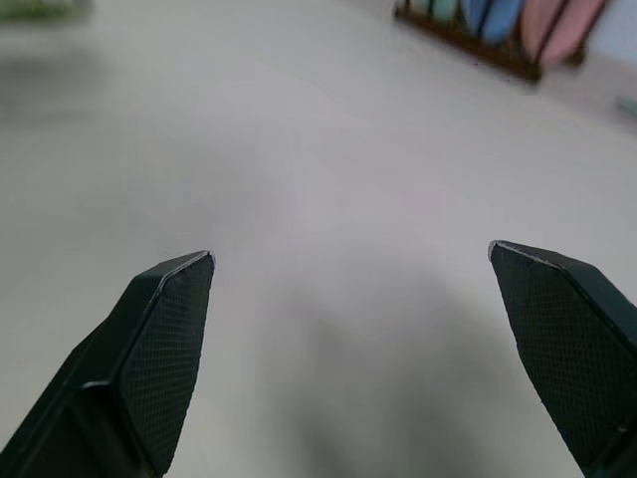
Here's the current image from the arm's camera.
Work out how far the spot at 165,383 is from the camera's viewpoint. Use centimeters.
Somewhere near 7.0 centimeters.
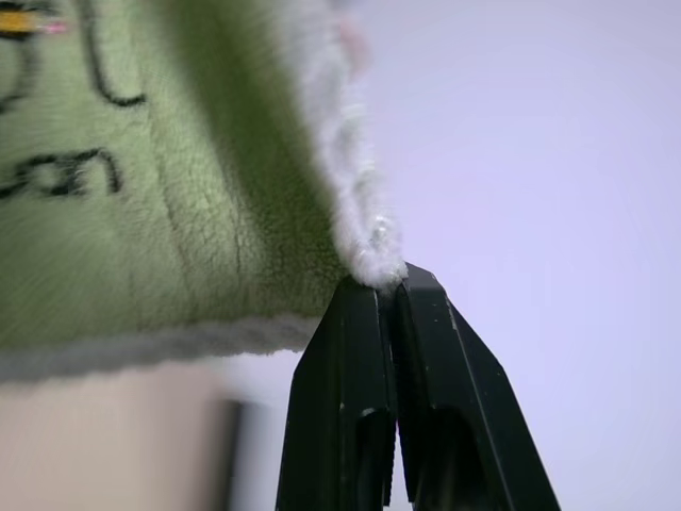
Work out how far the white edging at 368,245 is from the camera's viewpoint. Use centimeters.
Somewhere near 7.9 centimeters.
